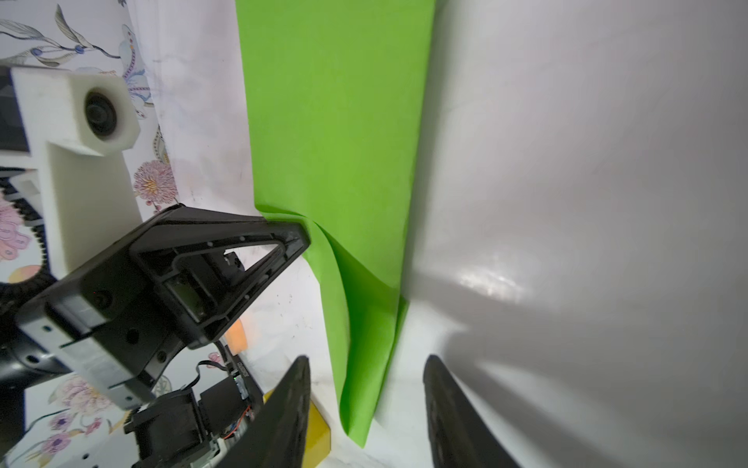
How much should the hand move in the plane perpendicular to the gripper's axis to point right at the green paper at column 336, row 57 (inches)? Left by 0 inches / up by 4 inches.
